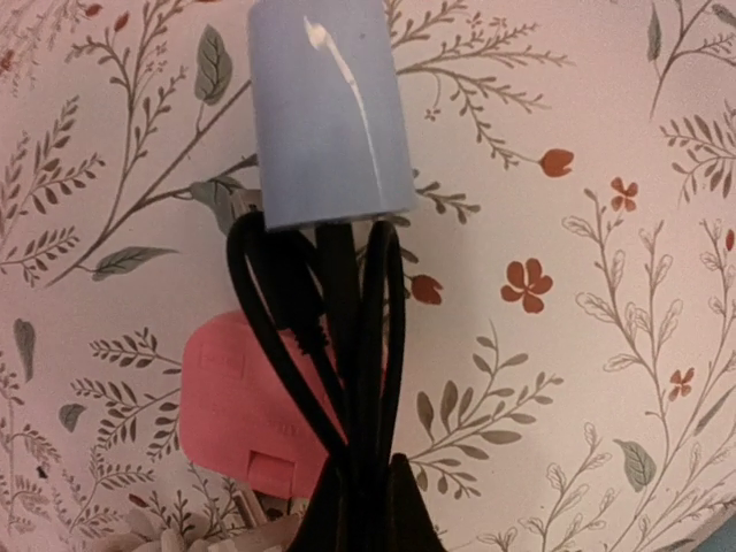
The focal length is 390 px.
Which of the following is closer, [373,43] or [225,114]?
[373,43]

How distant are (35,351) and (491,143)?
203 mm

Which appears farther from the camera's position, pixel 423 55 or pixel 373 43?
pixel 423 55

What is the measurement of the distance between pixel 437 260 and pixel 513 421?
6.0cm

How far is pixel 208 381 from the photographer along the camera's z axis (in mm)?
106

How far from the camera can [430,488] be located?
0.122 meters

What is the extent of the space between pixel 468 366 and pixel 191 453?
9.4 centimetres

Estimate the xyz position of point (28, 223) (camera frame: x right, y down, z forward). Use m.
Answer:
(-0.146, -0.020, 0.126)

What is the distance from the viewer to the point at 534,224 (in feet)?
0.363

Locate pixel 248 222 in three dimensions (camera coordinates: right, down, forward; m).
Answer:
(-0.027, -0.011, 0.087)

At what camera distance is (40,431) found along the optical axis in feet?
0.450

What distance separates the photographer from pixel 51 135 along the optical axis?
121mm

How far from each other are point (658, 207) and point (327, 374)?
11.9 cm

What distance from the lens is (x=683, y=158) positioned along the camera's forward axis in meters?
0.103

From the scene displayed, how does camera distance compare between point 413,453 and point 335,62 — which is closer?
point 335,62

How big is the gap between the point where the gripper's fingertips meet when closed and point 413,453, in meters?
0.033

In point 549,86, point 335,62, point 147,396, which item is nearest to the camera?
point 335,62

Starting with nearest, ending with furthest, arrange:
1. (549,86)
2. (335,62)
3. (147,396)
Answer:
(335,62) → (549,86) → (147,396)

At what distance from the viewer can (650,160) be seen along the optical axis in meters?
0.105

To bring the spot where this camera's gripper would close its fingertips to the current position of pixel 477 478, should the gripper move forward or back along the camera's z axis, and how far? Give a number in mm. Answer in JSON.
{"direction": "forward", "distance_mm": 27}

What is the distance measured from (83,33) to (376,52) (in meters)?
0.148

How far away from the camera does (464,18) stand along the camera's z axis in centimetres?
10.6

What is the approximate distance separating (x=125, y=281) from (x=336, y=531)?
0.364 feet

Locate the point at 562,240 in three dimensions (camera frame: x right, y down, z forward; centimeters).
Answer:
(6.1, -0.9, 11.0)

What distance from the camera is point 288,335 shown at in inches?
3.80

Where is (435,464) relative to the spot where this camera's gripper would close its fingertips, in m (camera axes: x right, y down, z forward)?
(0.024, 0.013, 0.028)

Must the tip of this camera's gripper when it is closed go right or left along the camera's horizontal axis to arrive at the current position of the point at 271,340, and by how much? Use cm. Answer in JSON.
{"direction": "left", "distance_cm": 2.0}
